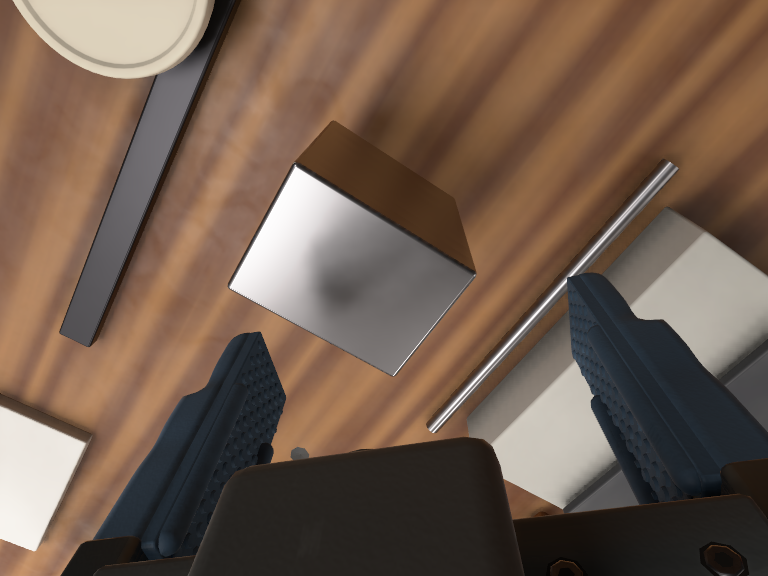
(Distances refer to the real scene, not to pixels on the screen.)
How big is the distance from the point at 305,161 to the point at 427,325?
0.079 meters

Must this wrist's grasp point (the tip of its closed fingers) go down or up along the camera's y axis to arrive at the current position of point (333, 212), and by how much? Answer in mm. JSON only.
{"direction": "up", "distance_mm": 44}

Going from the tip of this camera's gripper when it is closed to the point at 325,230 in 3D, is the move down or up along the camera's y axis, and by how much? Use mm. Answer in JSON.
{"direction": "up", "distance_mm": 38}

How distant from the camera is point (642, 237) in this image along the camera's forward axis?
1.073ft

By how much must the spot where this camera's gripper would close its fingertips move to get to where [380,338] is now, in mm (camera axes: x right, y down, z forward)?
(-12, 4, 45)

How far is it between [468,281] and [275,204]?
0.078 m

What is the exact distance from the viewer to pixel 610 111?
299mm

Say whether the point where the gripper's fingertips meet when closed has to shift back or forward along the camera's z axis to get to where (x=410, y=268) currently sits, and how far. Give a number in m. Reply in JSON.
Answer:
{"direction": "forward", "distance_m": 0.030}

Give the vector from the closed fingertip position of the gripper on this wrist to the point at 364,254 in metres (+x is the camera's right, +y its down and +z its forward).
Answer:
(-0.017, -0.030, 0.028)

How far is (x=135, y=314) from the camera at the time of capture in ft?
1.244

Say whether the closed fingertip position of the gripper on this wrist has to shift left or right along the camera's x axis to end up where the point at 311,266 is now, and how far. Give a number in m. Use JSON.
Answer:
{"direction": "left", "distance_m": 0.038}

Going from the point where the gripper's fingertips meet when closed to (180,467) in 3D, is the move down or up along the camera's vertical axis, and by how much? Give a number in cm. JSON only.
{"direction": "down", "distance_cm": 2.2}

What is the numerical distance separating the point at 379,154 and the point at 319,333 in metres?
0.105

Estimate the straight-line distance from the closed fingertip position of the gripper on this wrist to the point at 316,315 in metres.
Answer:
0.056

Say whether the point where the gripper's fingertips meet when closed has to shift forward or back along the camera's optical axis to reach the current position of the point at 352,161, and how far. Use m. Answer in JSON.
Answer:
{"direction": "forward", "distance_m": 0.056}

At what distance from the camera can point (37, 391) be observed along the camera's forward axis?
0.418m

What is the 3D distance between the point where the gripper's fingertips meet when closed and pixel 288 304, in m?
0.063

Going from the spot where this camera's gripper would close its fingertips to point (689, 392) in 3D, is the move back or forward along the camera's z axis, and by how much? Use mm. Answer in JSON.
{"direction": "back", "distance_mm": 64}

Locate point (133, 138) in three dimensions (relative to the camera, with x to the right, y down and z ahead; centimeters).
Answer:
(-15.6, -9.3, 30.6)

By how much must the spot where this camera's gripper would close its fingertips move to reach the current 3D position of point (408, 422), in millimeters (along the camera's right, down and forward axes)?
(11, 97, 260)
